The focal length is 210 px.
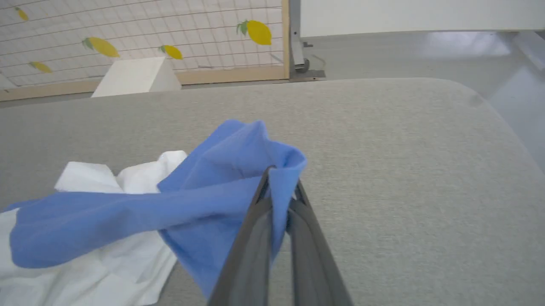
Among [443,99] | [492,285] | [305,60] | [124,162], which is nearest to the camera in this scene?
[492,285]

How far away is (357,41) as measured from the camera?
1.015 metres

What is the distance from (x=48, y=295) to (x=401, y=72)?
1.141 meters

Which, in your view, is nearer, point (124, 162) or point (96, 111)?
point (124, 162)

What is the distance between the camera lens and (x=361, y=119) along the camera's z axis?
29.7 cm

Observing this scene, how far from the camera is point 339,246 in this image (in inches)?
8.10

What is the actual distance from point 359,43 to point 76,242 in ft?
3.895

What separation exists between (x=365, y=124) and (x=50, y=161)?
44.8 centimetres

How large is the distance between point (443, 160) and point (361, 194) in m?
0.121

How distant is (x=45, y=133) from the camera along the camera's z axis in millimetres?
322

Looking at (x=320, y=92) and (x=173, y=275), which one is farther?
(x=320, y=92)

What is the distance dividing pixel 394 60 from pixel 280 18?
1.895 feet

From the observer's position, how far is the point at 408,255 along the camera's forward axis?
20.1 centimetres

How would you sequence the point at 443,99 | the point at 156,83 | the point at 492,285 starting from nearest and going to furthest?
1. the point at 492,285
2. the point at 443,99
3. the point at 156,83

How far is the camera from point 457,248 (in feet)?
0.667

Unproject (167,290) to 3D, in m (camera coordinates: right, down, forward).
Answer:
(-0.099, 0.131, 0.194)

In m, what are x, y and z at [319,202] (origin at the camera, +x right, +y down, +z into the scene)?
(0.051, 0.056, 0.230)

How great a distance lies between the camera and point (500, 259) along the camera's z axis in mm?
198

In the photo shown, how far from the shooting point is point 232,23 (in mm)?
708

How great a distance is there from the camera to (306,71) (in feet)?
2.994

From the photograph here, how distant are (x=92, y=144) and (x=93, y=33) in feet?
2.318

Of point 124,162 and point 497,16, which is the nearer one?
point 124,162

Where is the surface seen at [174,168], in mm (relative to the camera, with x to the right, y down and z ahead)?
(-104, 17, 221)
